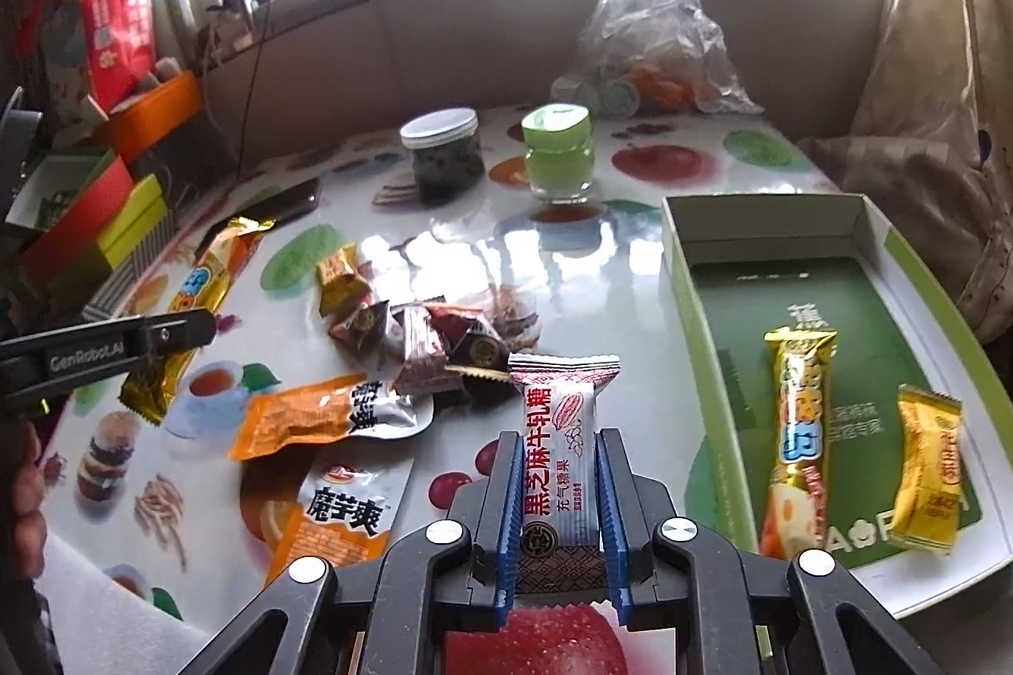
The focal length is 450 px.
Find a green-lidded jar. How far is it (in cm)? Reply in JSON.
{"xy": [556, 151], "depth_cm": 31.7}
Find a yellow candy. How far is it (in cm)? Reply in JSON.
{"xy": [927, 472], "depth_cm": 12.9}
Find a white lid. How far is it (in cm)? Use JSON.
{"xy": [439, 126], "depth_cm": 34.8}
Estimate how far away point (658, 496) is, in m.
0.091
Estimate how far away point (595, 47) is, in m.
0.423
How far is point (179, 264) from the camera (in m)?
0.387
